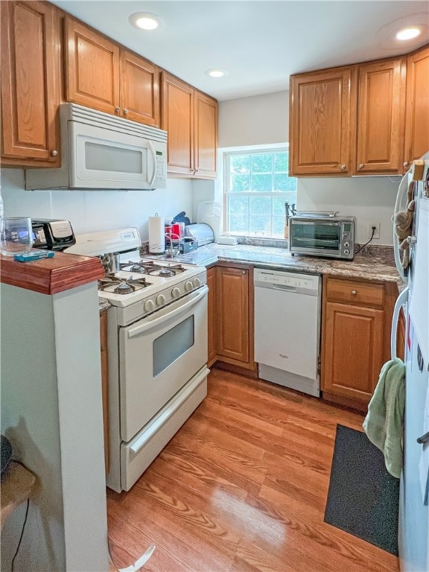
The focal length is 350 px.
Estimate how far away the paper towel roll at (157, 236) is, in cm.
275.0
